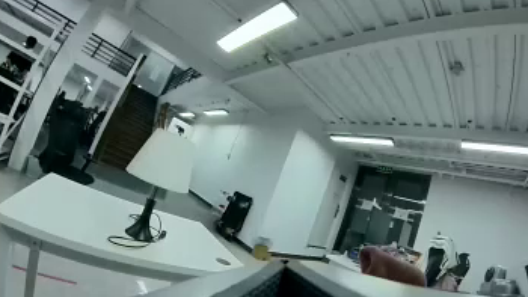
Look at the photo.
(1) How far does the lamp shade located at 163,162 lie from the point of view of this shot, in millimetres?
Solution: around 653 millimetres
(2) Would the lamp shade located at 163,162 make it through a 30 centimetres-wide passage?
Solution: yes
